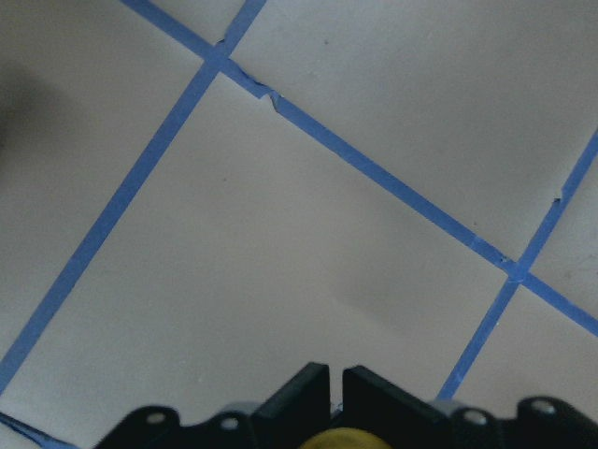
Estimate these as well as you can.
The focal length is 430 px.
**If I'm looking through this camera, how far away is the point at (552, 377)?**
29.7 centimeters or so.

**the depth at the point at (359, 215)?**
About 27.5 centimeters from the camera.

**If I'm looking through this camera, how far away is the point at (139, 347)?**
25.5 centimeters or so.

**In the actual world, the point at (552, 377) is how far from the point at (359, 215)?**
Best guess: 17.7 centimeters.

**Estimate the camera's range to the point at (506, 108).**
About 28.9 centimeters.

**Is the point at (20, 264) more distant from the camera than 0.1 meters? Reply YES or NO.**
YES

